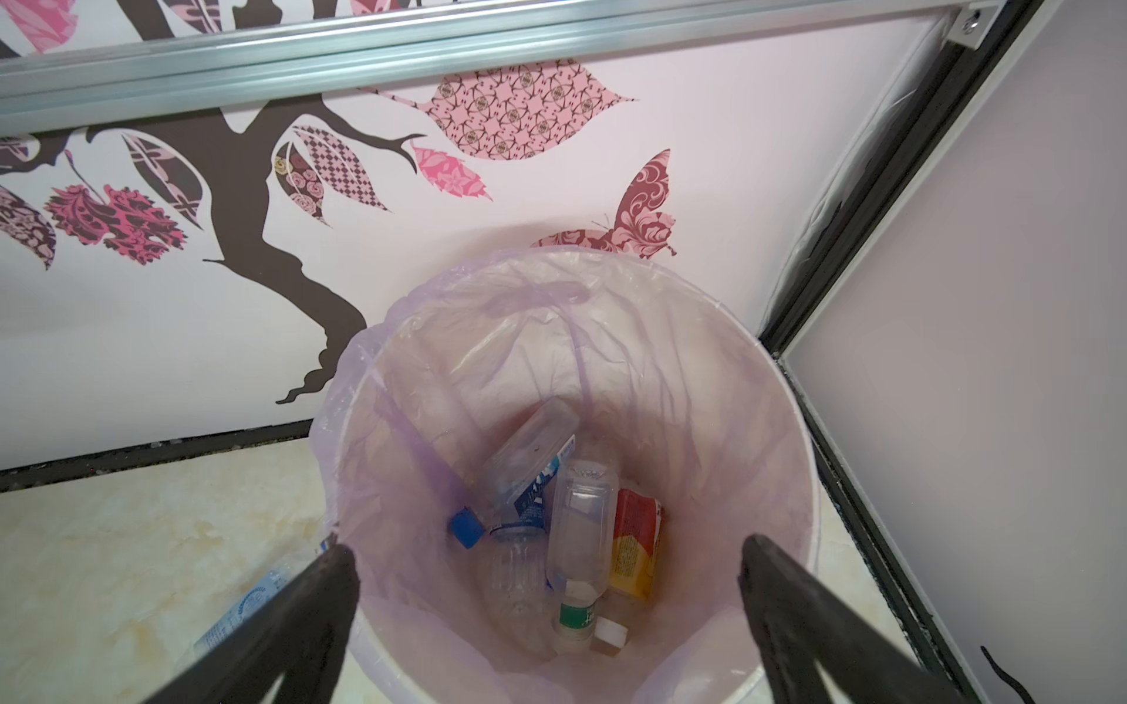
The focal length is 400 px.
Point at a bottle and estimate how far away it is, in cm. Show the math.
Location: (581, 534)
Endpoints: (548, 554), (610, 560)
Span in the image = sqrt((610 - 548)^2 + (560 - 554)^2) = 62 px
True span ≈ 6.0 cm
Depth = focal length * true span / span in the image = 400 * 6.0 / 62 = 38.7 cm
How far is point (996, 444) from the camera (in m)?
0.360
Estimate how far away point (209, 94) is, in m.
0.248
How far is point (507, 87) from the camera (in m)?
0.315
